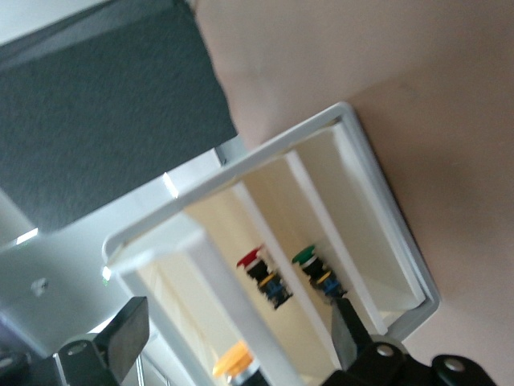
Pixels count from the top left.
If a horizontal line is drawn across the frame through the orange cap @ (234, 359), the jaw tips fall above it.
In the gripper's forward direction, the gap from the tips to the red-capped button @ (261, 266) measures 23.9 centimetres.
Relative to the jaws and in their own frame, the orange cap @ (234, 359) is 0.7 centimetres to the left, 5.7 centimetres down and 5.0 centimetres forward.
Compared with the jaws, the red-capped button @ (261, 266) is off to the right.
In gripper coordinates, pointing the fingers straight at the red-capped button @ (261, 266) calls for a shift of 1.2 centimetres to the right and 5.0 centimetres down.
